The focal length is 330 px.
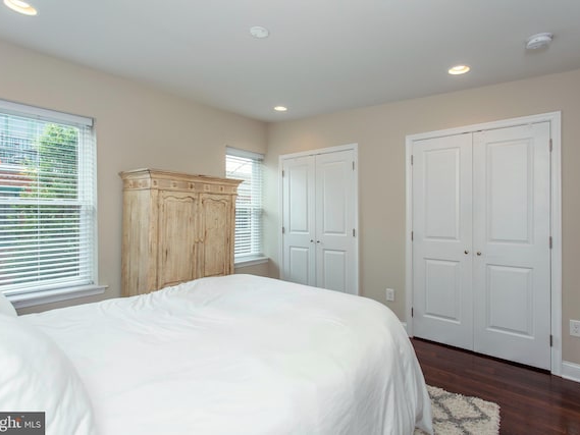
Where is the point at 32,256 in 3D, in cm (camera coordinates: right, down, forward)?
(-201, 30, 262)

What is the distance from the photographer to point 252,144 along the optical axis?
438cm

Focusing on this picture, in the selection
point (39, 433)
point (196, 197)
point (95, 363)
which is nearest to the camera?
point (39, 433)

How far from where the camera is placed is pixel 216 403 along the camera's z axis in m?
1.00

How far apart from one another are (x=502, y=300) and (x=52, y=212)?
3.95 m

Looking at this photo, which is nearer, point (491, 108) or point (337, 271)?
point (491, 108)

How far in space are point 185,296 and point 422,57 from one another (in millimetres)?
2474

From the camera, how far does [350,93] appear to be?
3.28 metres

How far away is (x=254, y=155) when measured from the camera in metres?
4.49

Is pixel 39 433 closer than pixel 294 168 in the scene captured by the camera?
Yes

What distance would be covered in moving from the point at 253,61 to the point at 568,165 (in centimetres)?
271

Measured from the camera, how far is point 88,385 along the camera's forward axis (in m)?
1.07

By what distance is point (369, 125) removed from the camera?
3708mm

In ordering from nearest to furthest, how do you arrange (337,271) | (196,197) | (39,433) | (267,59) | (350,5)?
(39,433)
(350,5)
(267,59)
(196,197)
(337,271)

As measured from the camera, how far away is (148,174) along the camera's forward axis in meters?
2.81

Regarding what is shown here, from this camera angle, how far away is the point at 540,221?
2.73 meters

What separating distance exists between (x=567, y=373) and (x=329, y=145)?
3138 millimetres

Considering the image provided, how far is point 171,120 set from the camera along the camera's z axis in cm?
344

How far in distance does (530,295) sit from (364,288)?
5.19 ft

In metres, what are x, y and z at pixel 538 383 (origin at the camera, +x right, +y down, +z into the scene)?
(1.96, 1.31, 2.52)

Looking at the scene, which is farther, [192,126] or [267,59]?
[192,126]

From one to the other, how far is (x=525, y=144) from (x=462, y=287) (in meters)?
1.43

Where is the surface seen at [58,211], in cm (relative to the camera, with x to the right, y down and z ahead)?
(-189, -5, 275)
